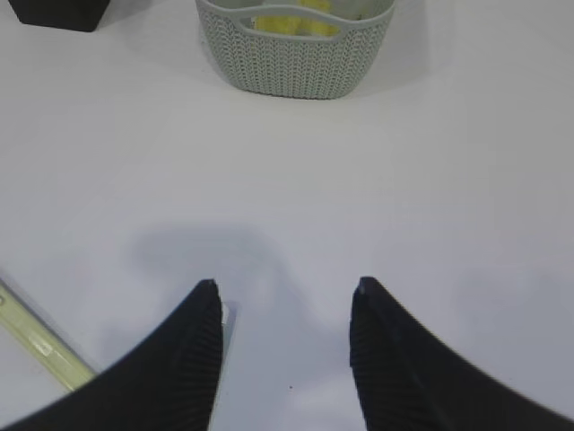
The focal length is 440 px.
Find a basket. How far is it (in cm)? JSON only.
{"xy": [297, 45], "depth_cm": 31.7}
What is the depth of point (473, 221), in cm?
32.8
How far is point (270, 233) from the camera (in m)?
0.32
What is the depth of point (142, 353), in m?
0.08
